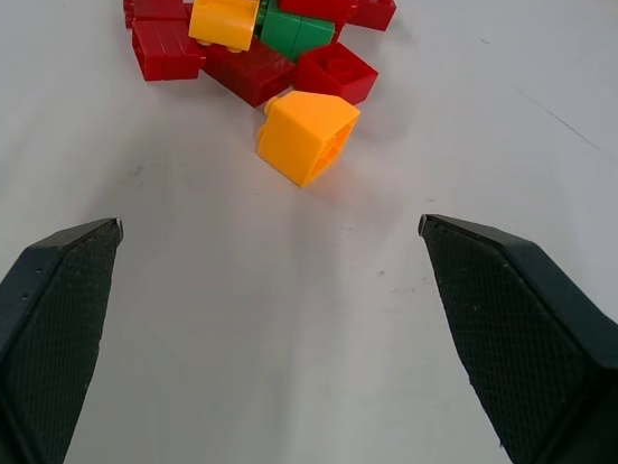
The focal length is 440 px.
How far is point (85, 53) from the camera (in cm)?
22.1
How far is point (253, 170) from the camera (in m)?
0.201
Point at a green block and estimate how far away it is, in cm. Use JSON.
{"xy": [316, 34], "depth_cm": 23.1}
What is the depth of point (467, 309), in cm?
8.5
